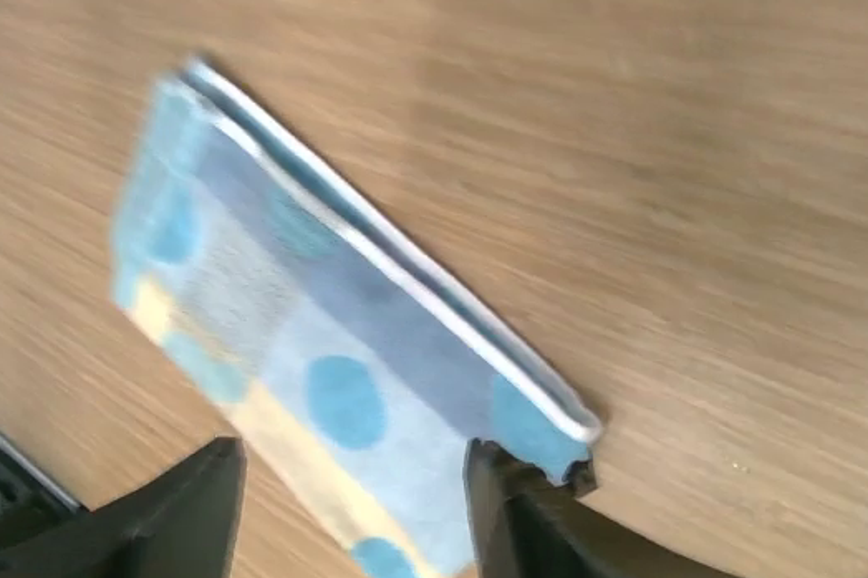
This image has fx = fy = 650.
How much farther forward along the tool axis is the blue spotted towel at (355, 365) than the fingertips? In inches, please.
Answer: 4.1 inches
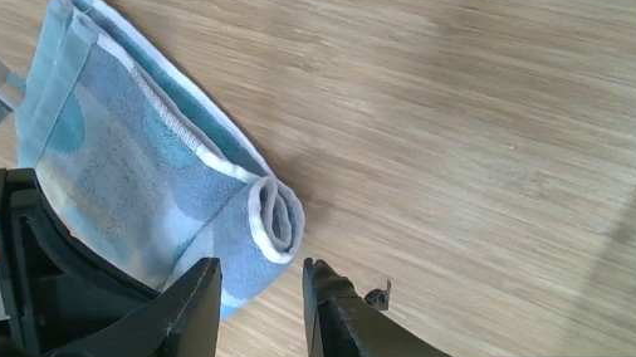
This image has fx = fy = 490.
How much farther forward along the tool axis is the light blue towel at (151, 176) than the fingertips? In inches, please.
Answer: 4.3 inches
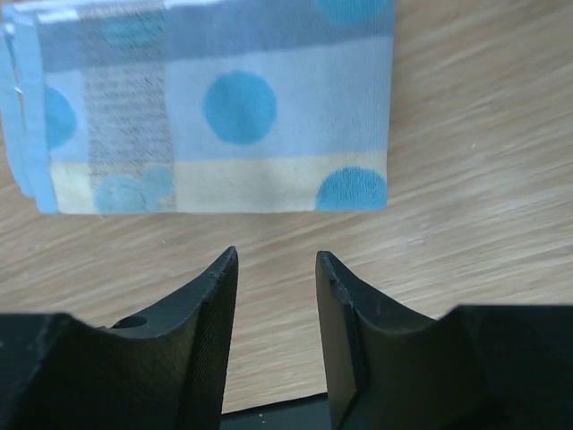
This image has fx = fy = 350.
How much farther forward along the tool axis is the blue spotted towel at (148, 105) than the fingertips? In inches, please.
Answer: 4.6 inches
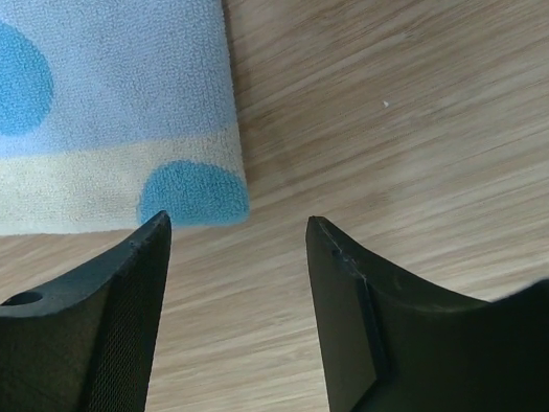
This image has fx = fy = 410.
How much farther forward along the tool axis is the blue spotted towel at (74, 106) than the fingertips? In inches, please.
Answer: 1.4 inches
